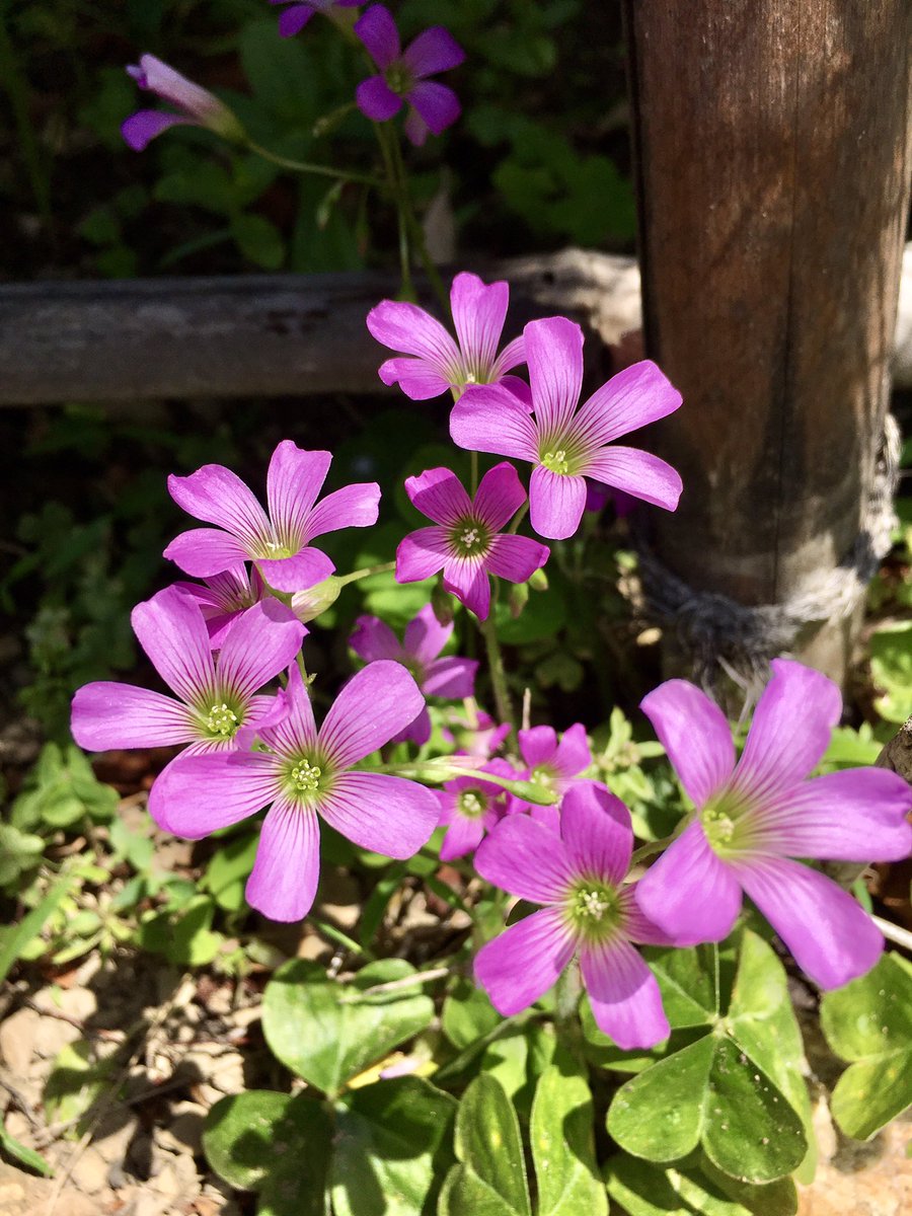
The estimated depth of the flower petal @ (788,729) from the camera is 20 cm.
The estimated depth of the flower stem @ (314,166) from the camera is 28 cm.
The estimated depth of the purple flower @ (308,788) from the camera is 22 cm.
